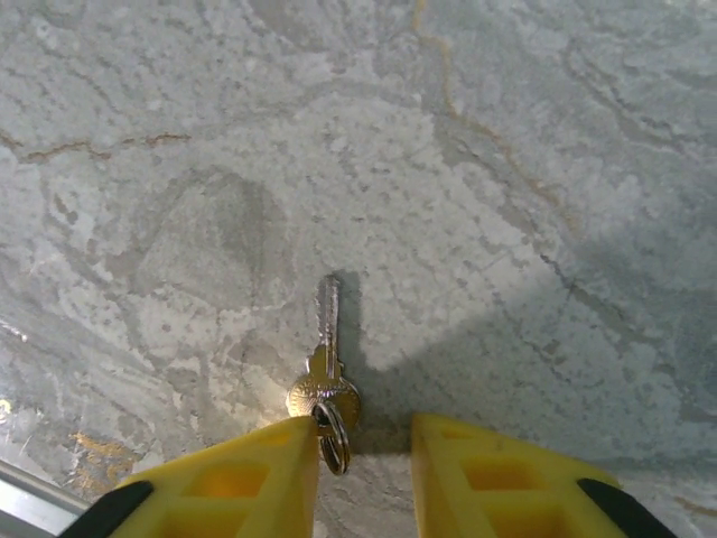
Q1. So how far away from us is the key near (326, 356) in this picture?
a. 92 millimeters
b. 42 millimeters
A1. a

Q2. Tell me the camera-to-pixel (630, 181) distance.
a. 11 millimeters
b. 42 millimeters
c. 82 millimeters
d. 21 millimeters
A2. c

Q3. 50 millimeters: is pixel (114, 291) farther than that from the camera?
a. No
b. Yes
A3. b

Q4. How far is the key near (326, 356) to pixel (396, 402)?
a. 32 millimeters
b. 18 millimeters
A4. b

